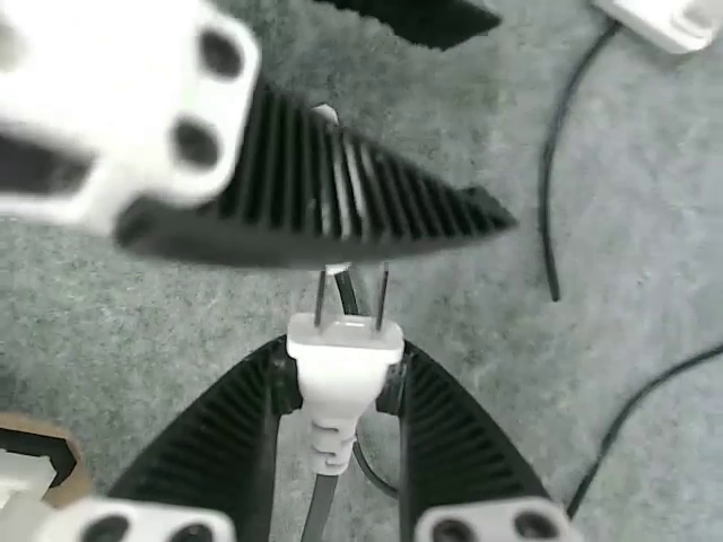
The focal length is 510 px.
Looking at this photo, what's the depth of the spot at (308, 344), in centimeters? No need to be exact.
11 cm
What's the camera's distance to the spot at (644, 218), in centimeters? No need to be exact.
21 cm
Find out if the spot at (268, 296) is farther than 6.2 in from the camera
yes
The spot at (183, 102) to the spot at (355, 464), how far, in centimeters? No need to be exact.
21 cm
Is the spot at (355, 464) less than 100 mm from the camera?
no
